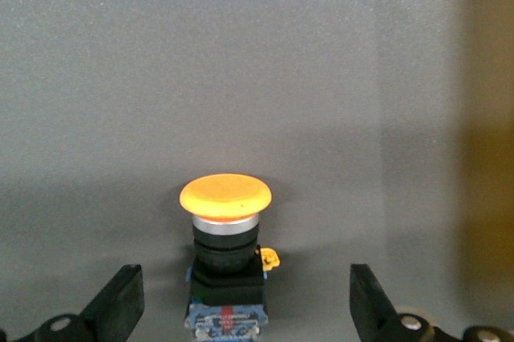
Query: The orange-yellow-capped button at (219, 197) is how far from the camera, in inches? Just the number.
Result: 5.9
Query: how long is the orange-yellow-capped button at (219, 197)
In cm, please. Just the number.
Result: 4.0
